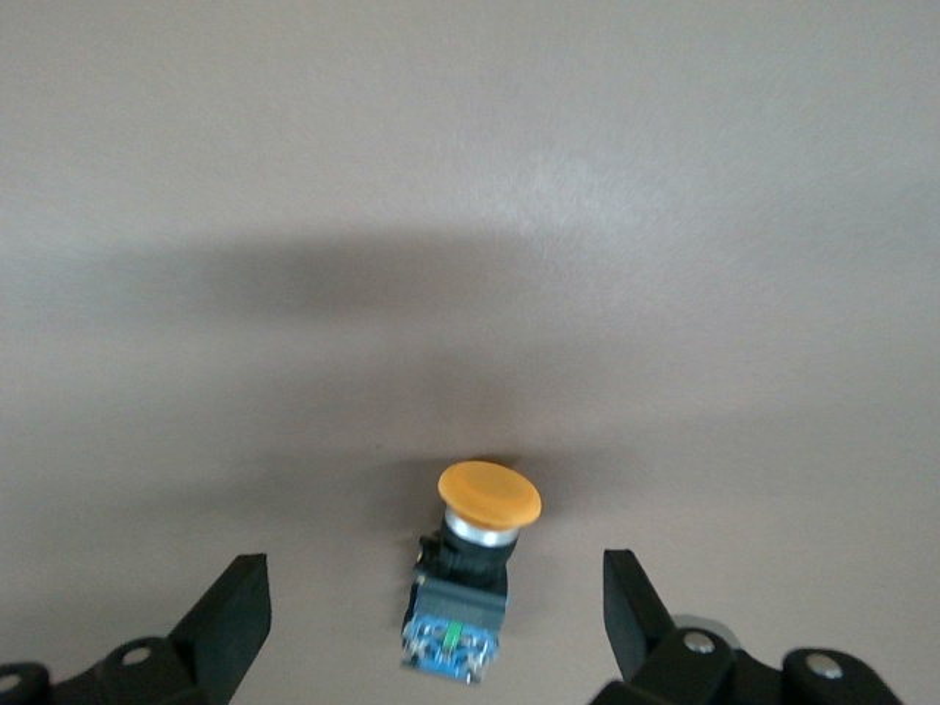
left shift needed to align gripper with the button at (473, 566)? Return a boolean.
False
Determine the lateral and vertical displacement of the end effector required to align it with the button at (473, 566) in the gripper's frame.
0.4 inches to the right and 0.8 inches down
